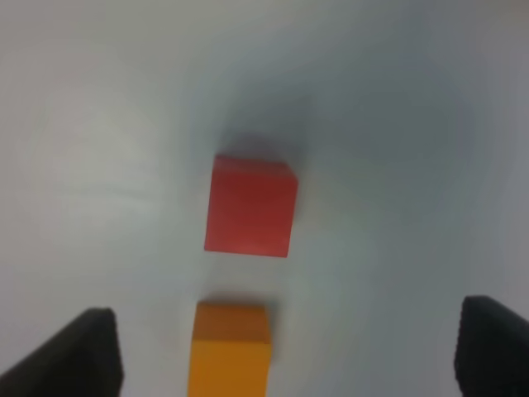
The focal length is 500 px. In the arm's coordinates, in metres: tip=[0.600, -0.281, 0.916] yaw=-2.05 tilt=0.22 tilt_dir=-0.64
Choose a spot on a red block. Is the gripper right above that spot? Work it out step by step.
Red block: pixel (250, 205)
Going straight down, the gripper lands at: (253, 216)
Offset right in the picture ≈ -0.001 m
Offset up in the picture ≈ 0.005 m
Picture right, in the arm's axes = (cos(yaw), sin(yaw)) = (cos(-2.05), sin(-2.05)) = (-0.461, -0.887)
Picture up, in the arm's axes = (-sin(yaw), cos(yaw)) = (0.887, -0.461)
Move = offset right × picture right + offset up × picture up = -0.001 × (-0.461, -0.887) + 0.005 × (0.887, -0.461) = (0.005, -0.001) m
Goal = tip + move = (0.600, -0.281) + (0.005, -0.001) = (0.605, -0.282) m
Length of the move = √(0.005² + (-0.001)²) = 0.005 m
Lined up (within 0.02 m)? 0.005 < 0.02, so yes
